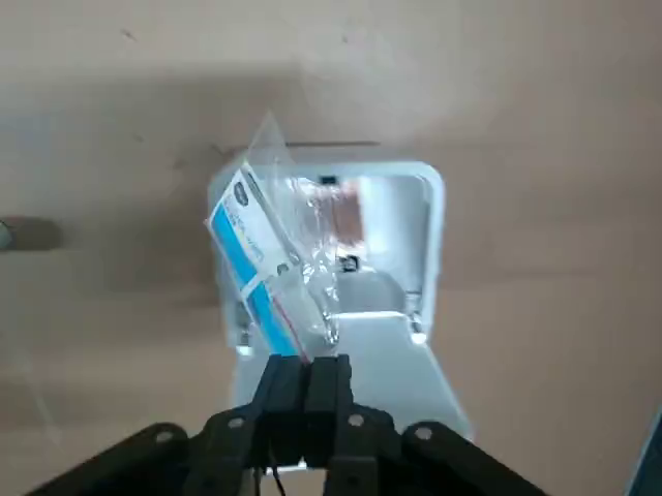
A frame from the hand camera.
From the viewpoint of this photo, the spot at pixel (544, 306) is 44.6 cm away.
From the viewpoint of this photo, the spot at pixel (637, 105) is 36.8 cm away.
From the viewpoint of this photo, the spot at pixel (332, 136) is 35.1 cm away.
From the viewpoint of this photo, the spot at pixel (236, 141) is 34.4 cm away.
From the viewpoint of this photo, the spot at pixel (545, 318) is 45.3 cm away.
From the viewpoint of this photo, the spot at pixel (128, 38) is 30.6 cm away.
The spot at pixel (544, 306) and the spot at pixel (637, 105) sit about 21.7 cm from each other.
